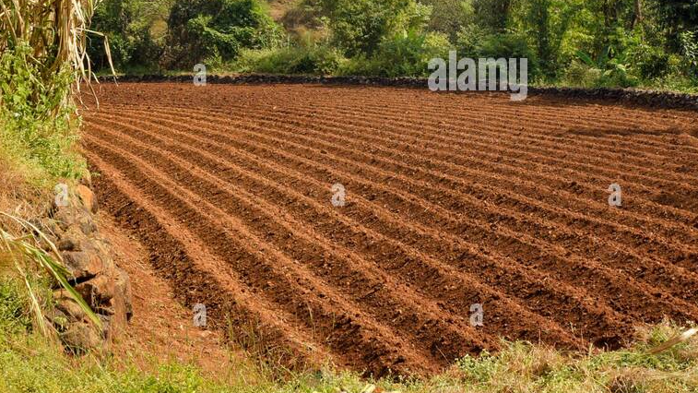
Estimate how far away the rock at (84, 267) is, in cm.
522.7
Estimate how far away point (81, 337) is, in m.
4.854
